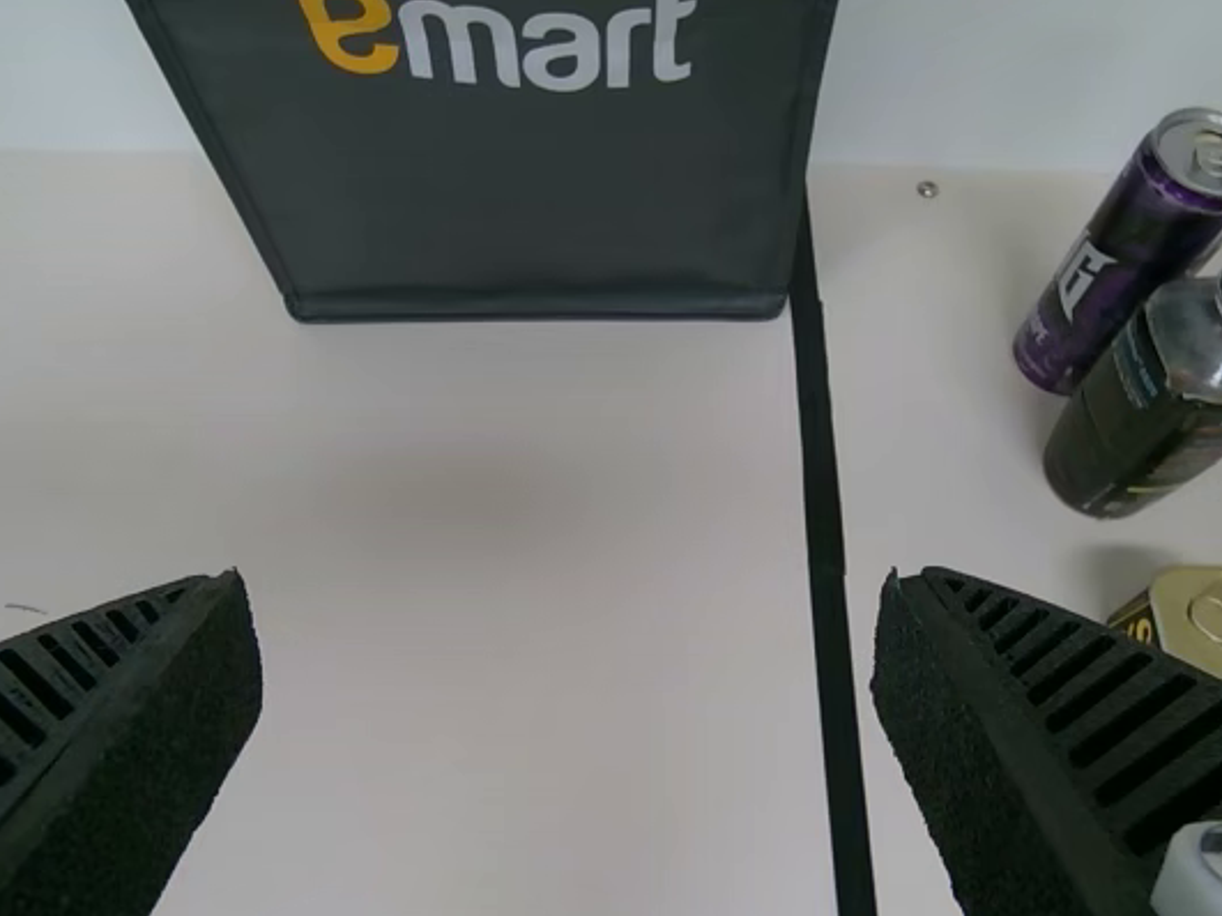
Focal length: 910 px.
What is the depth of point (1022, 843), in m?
0.075
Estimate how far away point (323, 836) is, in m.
0.411
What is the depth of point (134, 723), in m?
0.084
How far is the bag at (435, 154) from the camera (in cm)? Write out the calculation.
True span ≈ 27.8 cm
Edges: (208, 154), (806, 154)
Apparent span = 806 - 208 = 598 px
Depth = focal length × true span / apparent span = 910 × 27.8 / 598 = 42.3 cm
